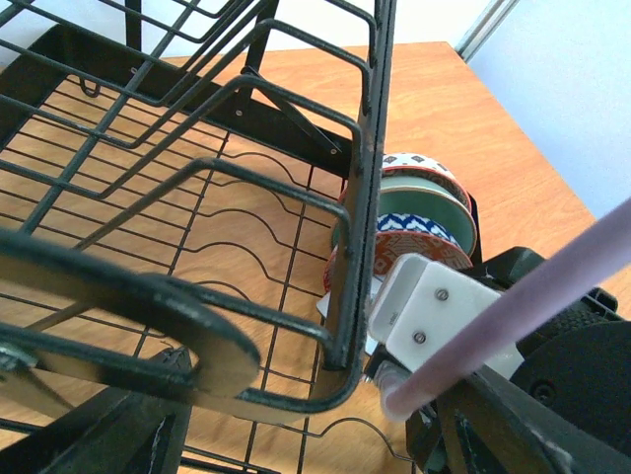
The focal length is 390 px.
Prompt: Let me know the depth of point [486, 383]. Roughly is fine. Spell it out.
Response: Seven centimetres.

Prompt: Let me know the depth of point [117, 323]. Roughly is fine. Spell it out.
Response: Twenty-seven centimetres.

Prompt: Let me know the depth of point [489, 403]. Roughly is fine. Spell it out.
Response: Seven centimetres.

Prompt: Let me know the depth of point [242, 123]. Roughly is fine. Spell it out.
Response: Thirty-seven centimetres.

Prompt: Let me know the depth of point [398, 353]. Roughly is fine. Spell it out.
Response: Fifteen centimetres.

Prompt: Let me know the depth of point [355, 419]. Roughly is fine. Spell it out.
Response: Thirty-one centimetres.

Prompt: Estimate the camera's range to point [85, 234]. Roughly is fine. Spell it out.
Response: Twenty-nine centimetres.

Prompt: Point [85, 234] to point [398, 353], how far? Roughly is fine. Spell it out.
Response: Twenty-five centimetres.

